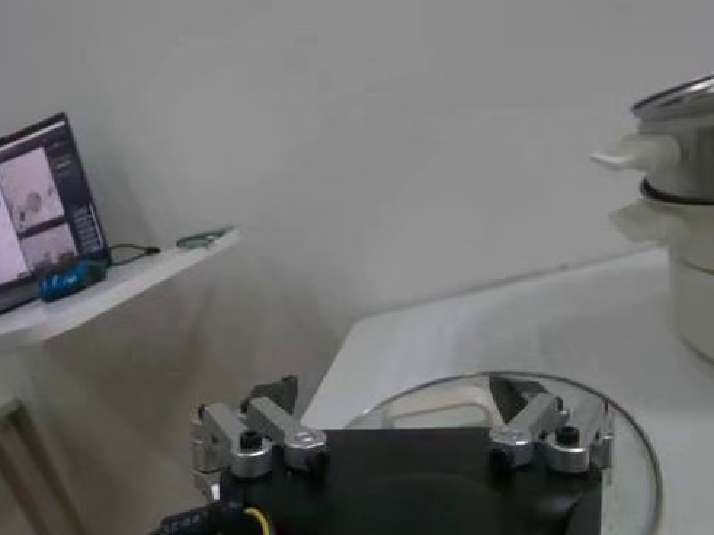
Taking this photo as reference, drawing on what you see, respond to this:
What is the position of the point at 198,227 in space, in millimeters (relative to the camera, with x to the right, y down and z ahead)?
(-277, -70, 843)

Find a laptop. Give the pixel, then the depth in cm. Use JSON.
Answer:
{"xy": [10, 218], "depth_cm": 80.1}

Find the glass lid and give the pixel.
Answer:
[627, 487]

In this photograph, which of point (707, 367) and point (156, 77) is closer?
point (707, 367)

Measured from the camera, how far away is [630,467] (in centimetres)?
32.0

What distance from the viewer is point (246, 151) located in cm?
78.2

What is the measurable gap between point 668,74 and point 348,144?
0.442 m

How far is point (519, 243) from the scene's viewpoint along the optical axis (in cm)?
71.7

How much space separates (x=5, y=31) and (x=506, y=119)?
848mm

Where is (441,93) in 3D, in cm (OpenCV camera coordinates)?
(12.2, -24.9, 68.3)

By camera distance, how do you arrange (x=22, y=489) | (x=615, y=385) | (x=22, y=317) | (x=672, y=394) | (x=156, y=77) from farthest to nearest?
(x=22, y=489)
(x=156, y=77)
(x=22, y=317)
(x=615, y=385)
(x=672, y=394)

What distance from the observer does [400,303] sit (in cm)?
79.4

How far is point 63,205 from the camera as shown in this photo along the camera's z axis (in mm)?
769

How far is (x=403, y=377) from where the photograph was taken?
1.792 feet

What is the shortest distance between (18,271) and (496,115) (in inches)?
31.93

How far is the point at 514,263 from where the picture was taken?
28.65 inches

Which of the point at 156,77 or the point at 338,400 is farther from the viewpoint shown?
the point at 156,77

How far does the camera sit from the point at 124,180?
2.797 feet

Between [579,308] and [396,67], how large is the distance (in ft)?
1.367
